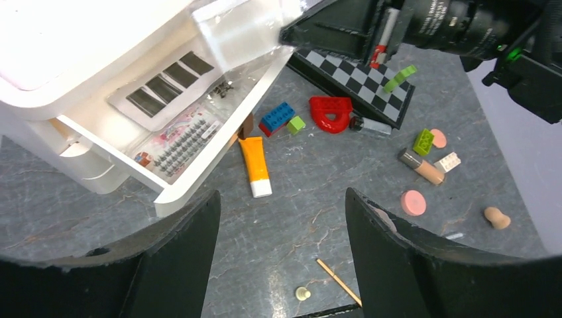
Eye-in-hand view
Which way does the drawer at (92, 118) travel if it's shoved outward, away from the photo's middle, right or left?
Left

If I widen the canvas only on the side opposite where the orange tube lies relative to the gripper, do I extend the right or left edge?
Right

